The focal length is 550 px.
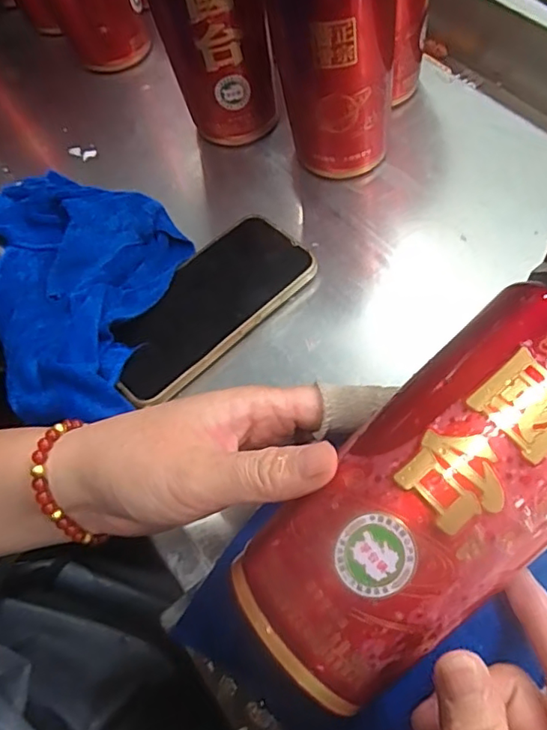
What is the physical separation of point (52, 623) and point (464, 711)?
26.2 cm

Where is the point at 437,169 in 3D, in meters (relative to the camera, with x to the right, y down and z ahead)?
(0.132, -0.157, 0.434)

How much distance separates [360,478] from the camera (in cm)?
20.0

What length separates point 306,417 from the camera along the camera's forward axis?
0.839ft

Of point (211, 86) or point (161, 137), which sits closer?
point (211, 86)

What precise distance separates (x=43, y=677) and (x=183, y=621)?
0.115m

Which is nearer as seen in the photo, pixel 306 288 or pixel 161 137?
pixel 306 288

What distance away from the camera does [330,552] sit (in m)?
0.193

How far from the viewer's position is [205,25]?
0.390 m

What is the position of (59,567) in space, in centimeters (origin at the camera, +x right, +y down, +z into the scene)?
(-14.3, 13.7, 38.9)

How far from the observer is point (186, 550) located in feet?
1.038

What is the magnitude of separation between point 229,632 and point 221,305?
0.691 feet

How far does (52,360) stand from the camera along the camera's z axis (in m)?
0.368

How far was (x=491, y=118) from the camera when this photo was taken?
446 mm

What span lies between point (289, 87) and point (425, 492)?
350 millimetres

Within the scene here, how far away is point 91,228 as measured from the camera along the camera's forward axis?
43.1cm

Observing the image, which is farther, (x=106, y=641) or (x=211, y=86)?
(x=211, y=86)

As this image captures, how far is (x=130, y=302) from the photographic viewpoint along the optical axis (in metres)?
0.399

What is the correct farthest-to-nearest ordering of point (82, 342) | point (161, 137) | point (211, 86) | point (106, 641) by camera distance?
point (161, 137), point (211, 86), point (82, 342), point (106, 641)

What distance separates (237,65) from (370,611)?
0.391 m

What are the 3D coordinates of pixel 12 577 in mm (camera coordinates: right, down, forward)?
(-169, 139, 378)

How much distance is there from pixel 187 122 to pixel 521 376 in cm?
41.5

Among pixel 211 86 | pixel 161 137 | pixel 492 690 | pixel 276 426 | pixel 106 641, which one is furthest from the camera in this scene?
pixel 161 137
